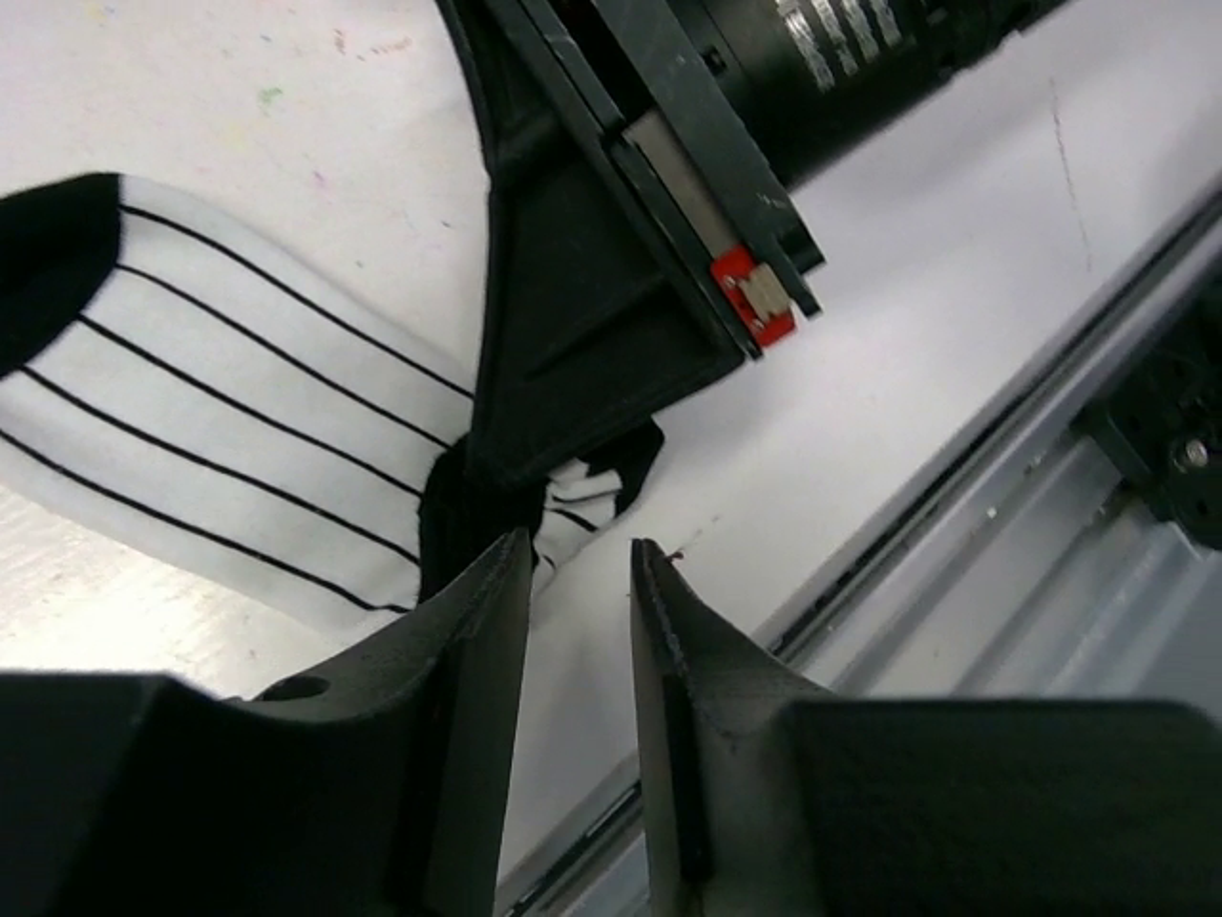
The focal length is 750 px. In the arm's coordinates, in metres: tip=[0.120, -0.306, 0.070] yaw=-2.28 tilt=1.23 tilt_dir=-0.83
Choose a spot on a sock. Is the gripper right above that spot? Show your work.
Sock: pixel (205, 405)
Going straight down, the gripper lands at: (514, 596)
Offset right in the picture: about -0.085 m
Offset up in the picture: about 0.045 m
Picture right, in the arm's axes = (cos(yaw), sin(yaw)) = (cos(-2.28), sin(-2.28)) = (-0.651, -0.759)
Picture up, in the arm's axes = (-sin(yaw), cos(yaw)) = (0.759, -0.651)
Move = offset right * picture right + offset up * picture up = -0.085 * (-0.651, -0.759) + 0.045 * (0.759, -0.651) = (0.089, 0.035) m
New position = tip + move = (0.120, -0.306) + (0.089, 0.035) = (0.209, -0.271) m
Distance to move = sqrt(0.089^2 + 0.035^2) = 0.096 m
Lined up (within 0.02 m)? 0.096 >= 0.02, so no
